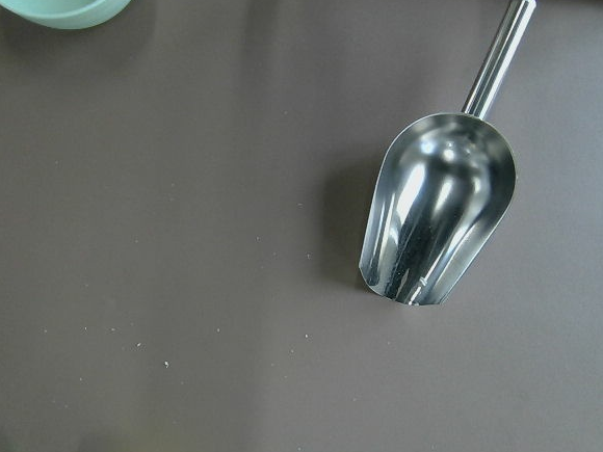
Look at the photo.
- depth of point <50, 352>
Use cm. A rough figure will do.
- 38 cm
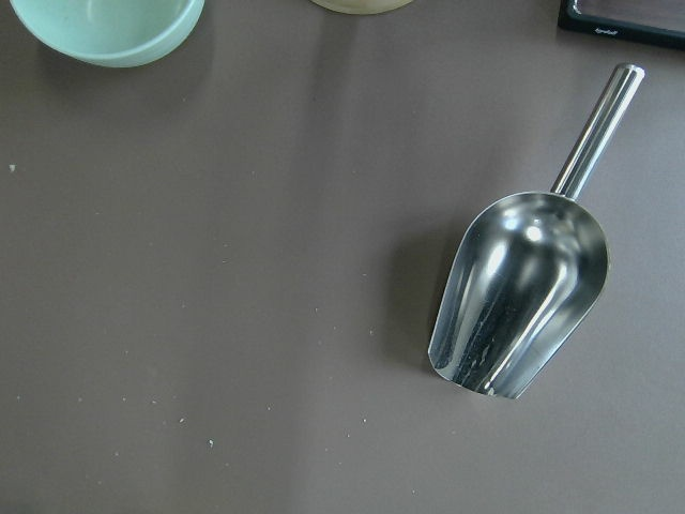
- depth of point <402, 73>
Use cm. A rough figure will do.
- 37 cm
